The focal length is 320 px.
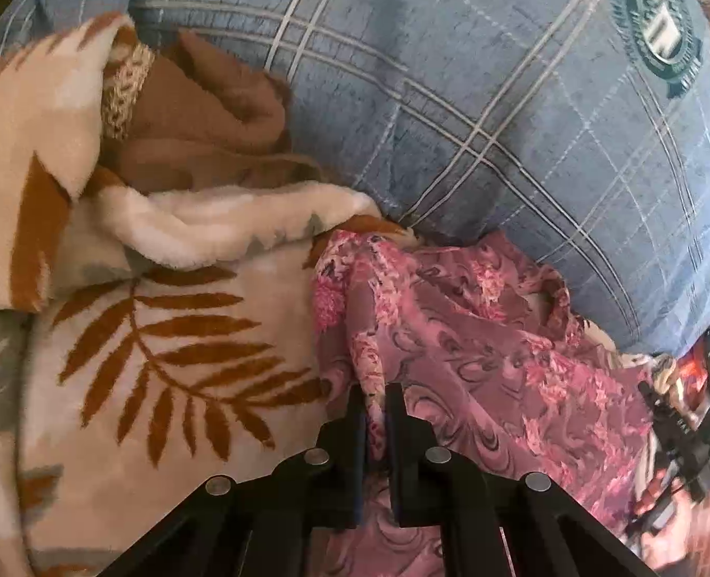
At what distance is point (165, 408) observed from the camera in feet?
0.328

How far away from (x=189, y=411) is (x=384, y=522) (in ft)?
0.263

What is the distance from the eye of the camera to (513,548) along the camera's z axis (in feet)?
0.162

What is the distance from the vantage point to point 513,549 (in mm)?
49

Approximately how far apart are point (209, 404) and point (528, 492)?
110 millimetres

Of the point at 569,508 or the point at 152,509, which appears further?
the point at 152,509

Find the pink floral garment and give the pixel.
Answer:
[501,362]

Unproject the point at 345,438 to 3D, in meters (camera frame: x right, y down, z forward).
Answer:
(-0.003, 0.040, 0.079)

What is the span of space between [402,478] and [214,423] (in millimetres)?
76

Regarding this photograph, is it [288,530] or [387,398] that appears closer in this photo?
[288,530]

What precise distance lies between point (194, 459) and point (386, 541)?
0.241 feet

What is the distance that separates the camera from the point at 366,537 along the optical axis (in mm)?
74

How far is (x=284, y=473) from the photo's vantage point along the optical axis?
6.5cm

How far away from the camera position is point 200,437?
10.1cm

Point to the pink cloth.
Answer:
[474, 362]

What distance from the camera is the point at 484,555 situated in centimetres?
3.9

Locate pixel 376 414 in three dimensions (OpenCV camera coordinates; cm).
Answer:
(0.6, 3.9, 9.4)

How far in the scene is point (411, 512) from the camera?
0.191ft
